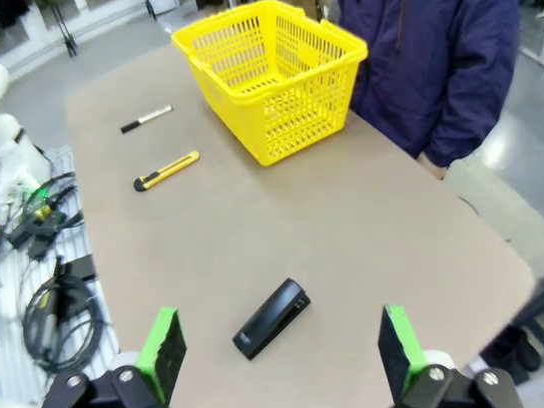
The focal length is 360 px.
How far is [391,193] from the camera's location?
1.959ft

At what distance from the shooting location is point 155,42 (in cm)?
309.4

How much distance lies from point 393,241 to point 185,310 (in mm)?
332

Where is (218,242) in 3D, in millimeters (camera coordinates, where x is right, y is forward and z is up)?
(-86, 585, -62)

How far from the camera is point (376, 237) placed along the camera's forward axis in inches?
21.68

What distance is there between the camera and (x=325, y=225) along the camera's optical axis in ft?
1.89

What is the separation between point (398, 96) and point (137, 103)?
0.65 m

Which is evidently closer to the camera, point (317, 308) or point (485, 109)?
point (317, 308)

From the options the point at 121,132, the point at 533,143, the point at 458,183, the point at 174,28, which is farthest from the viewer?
the point at 174,28

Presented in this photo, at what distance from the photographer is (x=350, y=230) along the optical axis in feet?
1.85

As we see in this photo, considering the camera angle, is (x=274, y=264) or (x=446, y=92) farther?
(x=446, y=92)

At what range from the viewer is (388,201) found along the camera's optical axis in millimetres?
588

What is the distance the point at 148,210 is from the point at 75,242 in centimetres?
32.0

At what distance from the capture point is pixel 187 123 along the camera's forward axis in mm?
796

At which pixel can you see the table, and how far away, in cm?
(216,233), 59.7 cm

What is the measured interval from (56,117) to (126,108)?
2221 mm

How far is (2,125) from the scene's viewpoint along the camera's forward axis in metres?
0.76

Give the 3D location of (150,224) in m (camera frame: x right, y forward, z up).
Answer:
(-0.217, 0.627, -0.036)
